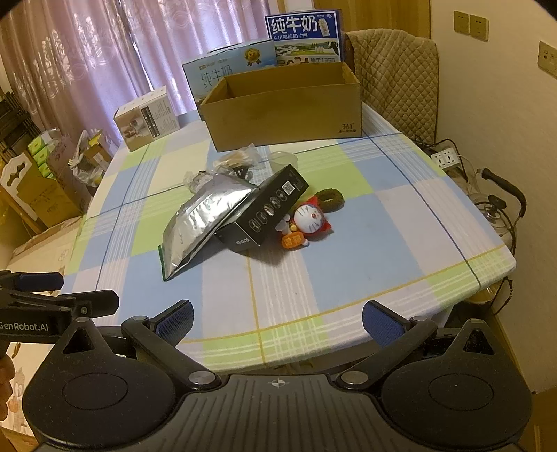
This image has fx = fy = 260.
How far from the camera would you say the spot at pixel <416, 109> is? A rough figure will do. The camera is separated from the spot at pixel <416, 109> by 34in.
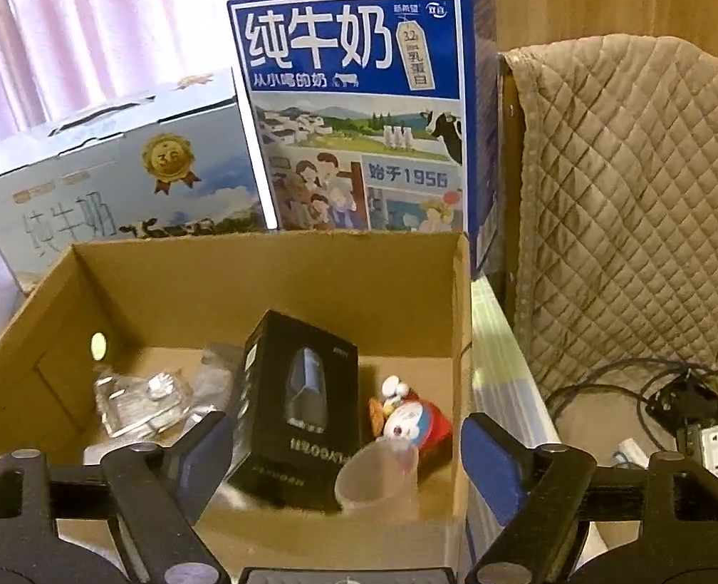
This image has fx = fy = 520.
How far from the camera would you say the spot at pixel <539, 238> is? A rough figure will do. The camera is separated from the spot at pixel <539, 238> by 24in.
